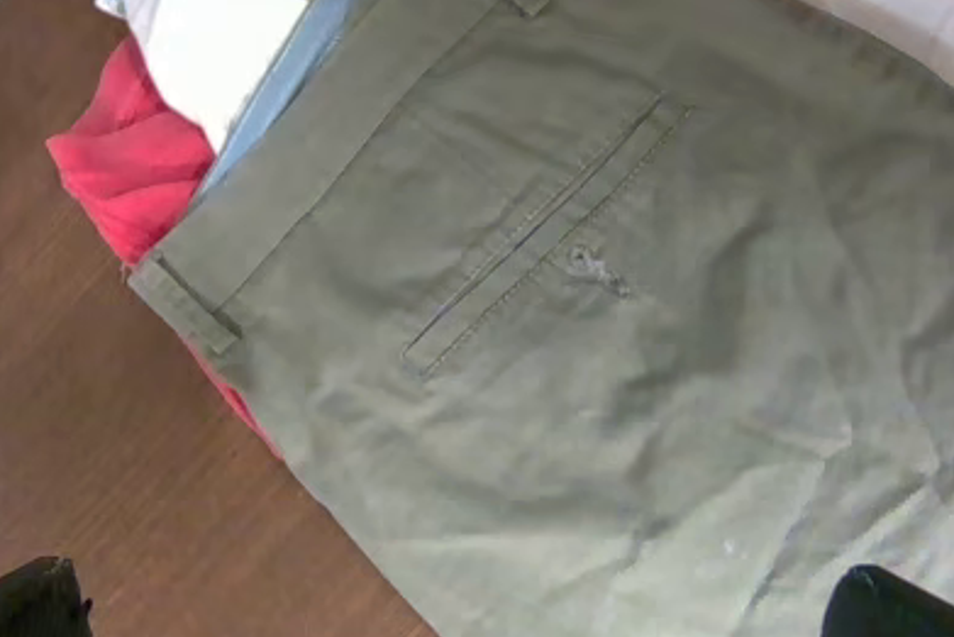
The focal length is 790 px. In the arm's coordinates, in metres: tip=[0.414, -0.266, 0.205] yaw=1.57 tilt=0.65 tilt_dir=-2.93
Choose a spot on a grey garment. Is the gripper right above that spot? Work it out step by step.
Grey garment: at (686, 325)
Spot straight below the gripper: (537, 525)
Gap right in the picture ≈ 0.051 m
Gap up in the picture ≈ 0.066 m
Picture right, in the arm's axes = (cos(yaw), sin(yaw)) = (cos(1.57), sin(1.57)) = (0.001, 1.000)
Picture up, in the arm's axes = (-sin(yaw), cos(yaw)) = (-1.000, 0.001)
Move = gap right * picture right + gap up * picture up = 0.051 * (0.001, 1.000) + 0.066 * (-1.000, 0.001) = (-0.066, 0.051) m
Goal = tip + move = (0.414, -0.266) + (-0.066, 0.051) = (0.348, -0.215) m
Length of the move = sqrt((-0.066)^2 + 0.051^2) = 0.083 m
Lined up (within 0.02 m)? 0.083 >= 0.02, so no
